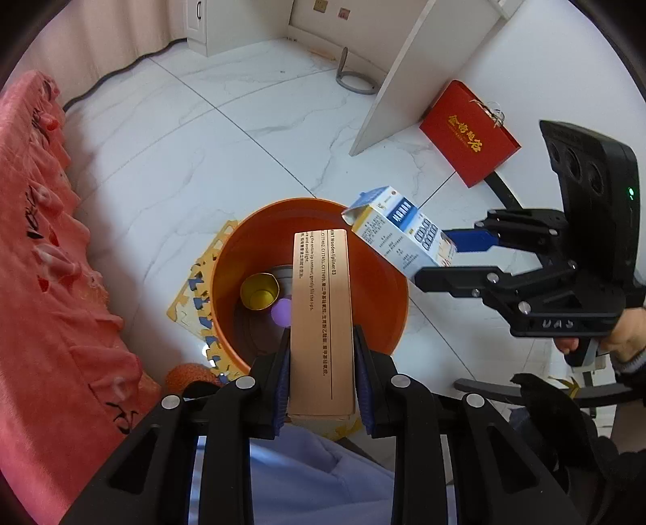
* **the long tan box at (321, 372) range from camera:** 96 mm
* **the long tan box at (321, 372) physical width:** 26 mm
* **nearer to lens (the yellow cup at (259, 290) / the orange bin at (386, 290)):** the orange bin
